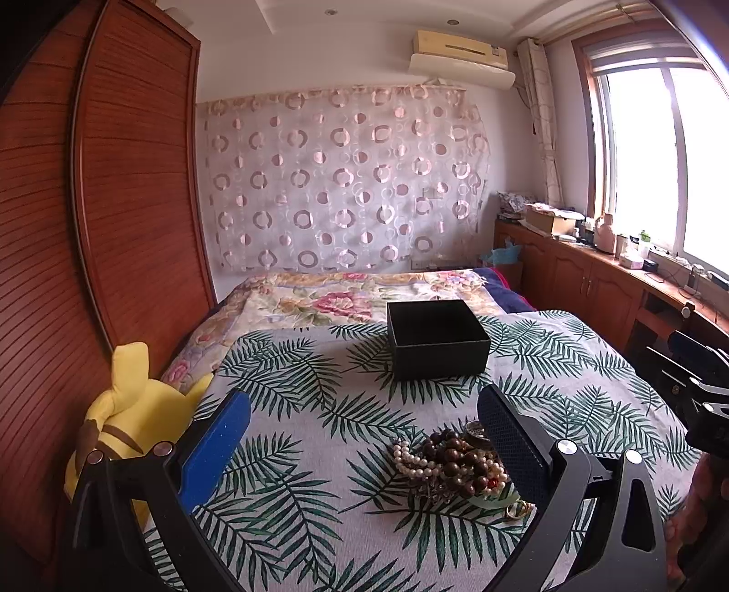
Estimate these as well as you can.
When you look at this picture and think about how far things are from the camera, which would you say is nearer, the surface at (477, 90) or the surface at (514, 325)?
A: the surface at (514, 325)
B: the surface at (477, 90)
A
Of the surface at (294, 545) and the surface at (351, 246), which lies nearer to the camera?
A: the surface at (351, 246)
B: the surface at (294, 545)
B
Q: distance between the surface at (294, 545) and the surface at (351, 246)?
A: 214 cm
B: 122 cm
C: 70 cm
A
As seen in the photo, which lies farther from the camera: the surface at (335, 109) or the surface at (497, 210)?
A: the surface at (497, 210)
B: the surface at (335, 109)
A
